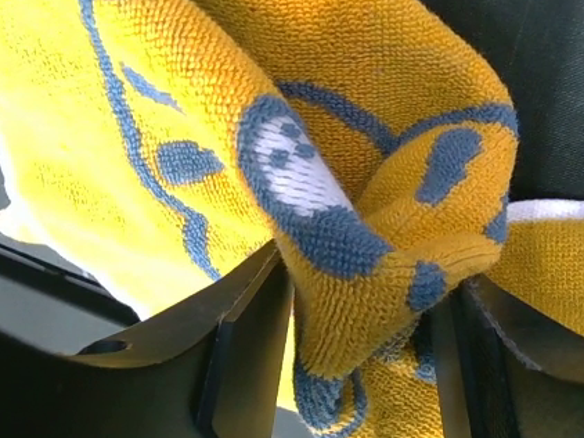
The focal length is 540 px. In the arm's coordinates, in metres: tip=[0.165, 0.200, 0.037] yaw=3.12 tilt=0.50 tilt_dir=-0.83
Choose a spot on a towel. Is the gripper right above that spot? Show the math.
Towel: at (204, 78)
Spot straight below the gripper: (388, 206)
Offset right in the picture ≈ -0.019 m
Offset up in the picture ≈ 0.058 m
Picture right, in the arm's axes = (cos(yaw), sin(yaw)) = (cos(3.12), sin(3.12)) = (-1.000, 0.022)
Picture up, in the arm's axes = (-sin(yaw), cos(yaw)) = (-0.022, -1.000)
Move = offset right * picture right + offset up * picture up = -0.019 * (-1.000, 0.022) + 0.058 * (-0.022, -1.000) = (0.018, -0.058) m
New position = tip + move = (0.165, 0.200) + (0.018, -0.058) = (0.183, 0.142) m
Length of the move = sqrt(0.018^2 + (-0.058)^2) = 0.061 m
Lined up (within 0.02 m)? 0.061 >= 0.02, so no
